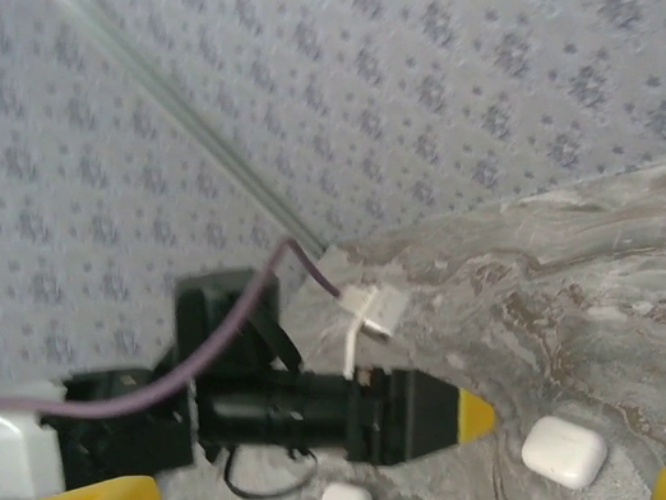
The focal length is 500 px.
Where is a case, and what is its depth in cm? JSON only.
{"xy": [564, 452], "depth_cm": 35.4}
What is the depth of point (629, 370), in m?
0.39
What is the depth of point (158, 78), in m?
0.80
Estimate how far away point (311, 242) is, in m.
0.99
